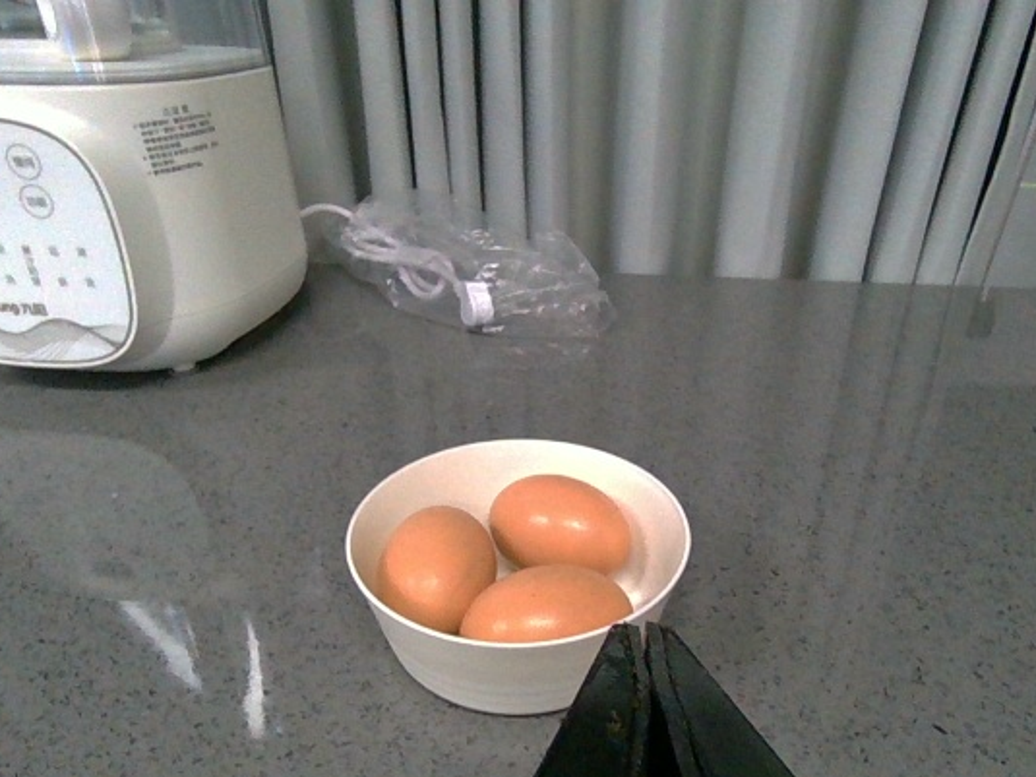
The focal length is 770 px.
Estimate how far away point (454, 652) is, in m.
0.226
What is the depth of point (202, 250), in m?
0.439
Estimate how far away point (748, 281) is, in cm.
66.2
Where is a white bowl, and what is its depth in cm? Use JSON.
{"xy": [485, 677], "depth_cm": 23.4}
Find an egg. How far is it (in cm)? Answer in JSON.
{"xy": [548, 518], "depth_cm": 28.8}
